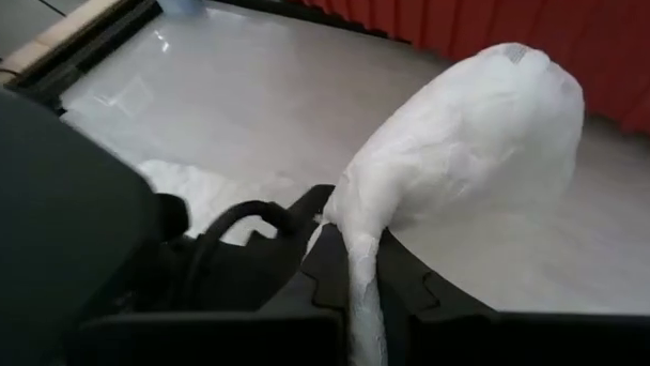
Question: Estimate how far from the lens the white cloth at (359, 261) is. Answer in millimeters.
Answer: 87 mm

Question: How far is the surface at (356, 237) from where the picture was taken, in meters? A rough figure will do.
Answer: 0.09 m

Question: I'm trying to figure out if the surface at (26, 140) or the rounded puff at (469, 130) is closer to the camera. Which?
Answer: the surface at (26, 140)

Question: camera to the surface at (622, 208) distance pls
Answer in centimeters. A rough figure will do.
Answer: 25 cm

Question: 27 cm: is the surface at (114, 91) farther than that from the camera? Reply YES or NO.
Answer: YES

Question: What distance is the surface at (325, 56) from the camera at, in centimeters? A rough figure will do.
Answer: 41 cm

